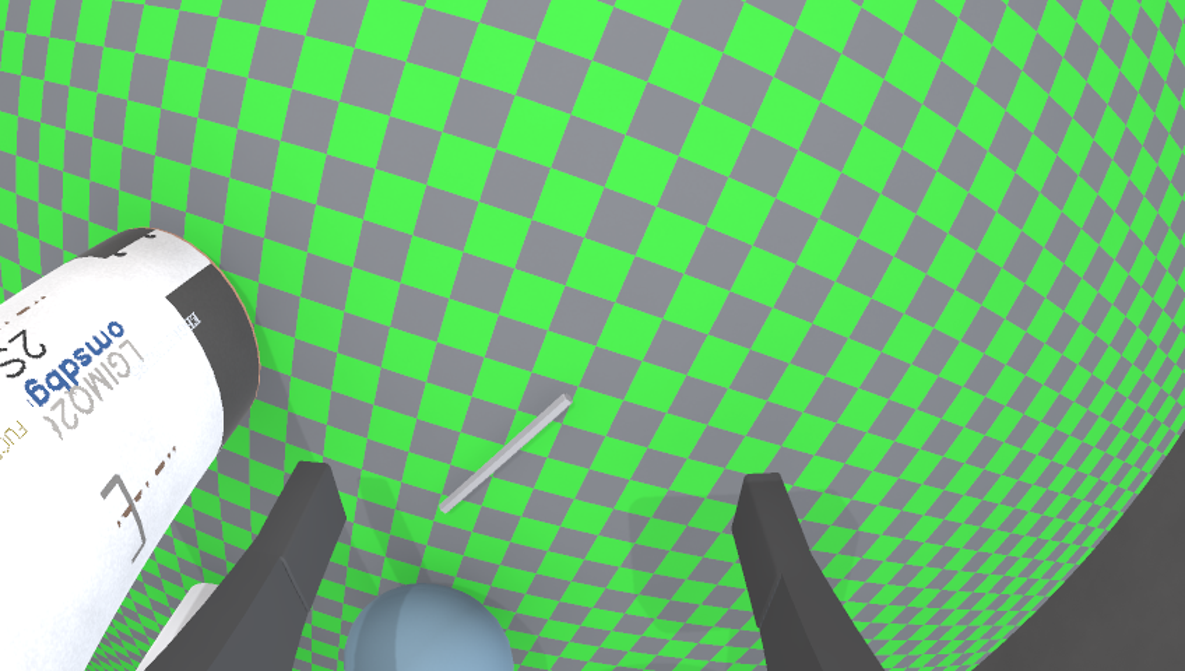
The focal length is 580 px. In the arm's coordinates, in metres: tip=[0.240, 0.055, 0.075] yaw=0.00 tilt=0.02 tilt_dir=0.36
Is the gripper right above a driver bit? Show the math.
Driver bit: pixel (507, 452)
Where the gripper would land: (537, 443)
Error right in the image ≈ -0.008 m
Error up in the image ≈ 0.000 m
Image right, in the arm's axes = (cos(yaw), sin(yaw)) = (cos(0.00), sin(0.00)) = (1.000, 0.000)
Image up, in the arm's axes = (-sin(yaw), cos(yaw)) = (0.000, 1.000)
Move = error right × image right + error up × image up = -0.008 × (1.000, 0.000) + 0.000 × (0.000, 1.000) = (-0.008, 0.000) m
Goal = tip + move = (0.240, 0.055) + (-0.008, 0.000) = (0.232, 0.055) m
Length of the move = √((-0.008)² + 0.000²) = 0.008 m
Lined up (within 0.02 m)? 0.008 < 0.02, so yes
